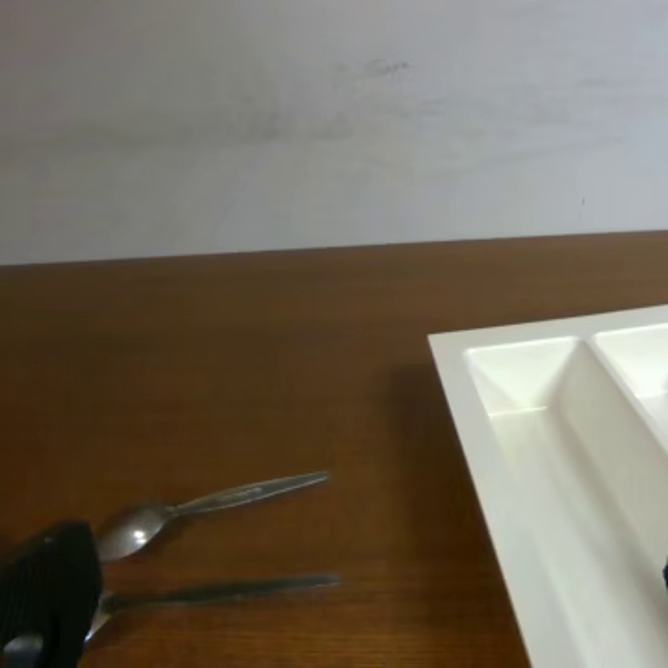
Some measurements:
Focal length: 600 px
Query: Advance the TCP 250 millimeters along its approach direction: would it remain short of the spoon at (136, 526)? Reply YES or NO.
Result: NO
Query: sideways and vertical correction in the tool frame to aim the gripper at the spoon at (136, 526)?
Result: 13.1 centimeters left; 15.5 centimeters down
